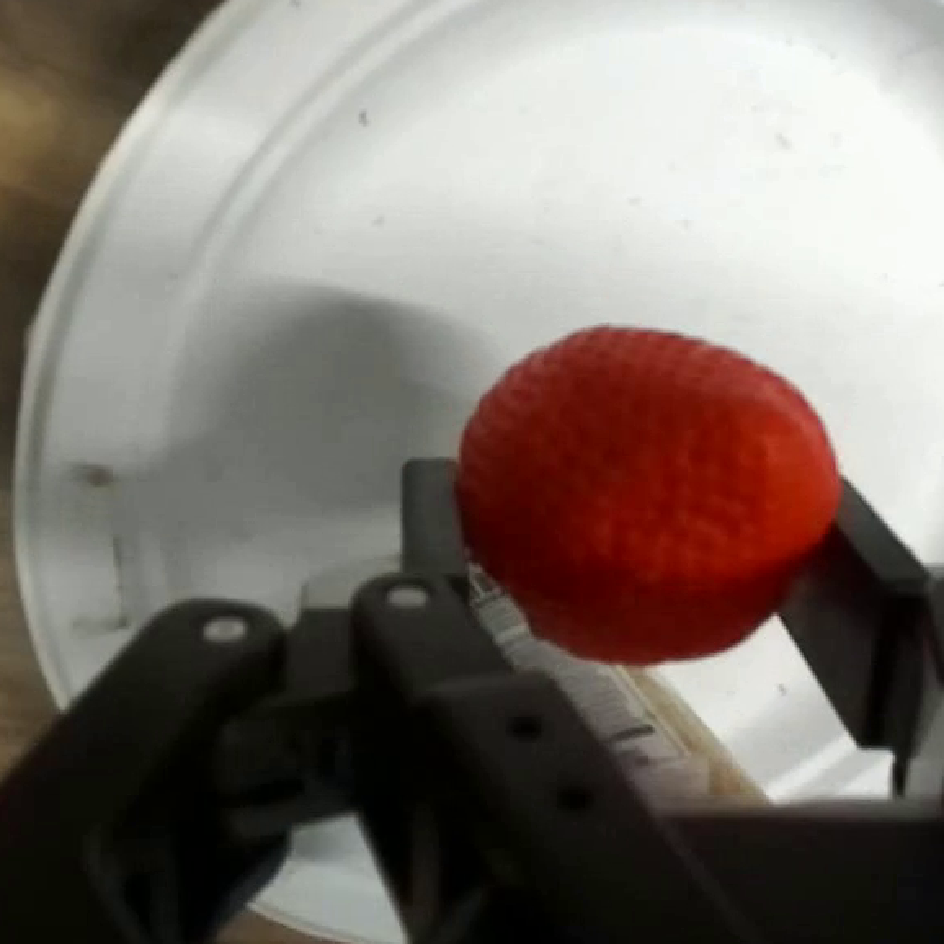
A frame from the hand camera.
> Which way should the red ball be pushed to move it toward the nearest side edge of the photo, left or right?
Right
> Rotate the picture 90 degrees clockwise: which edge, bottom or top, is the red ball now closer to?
Bottom
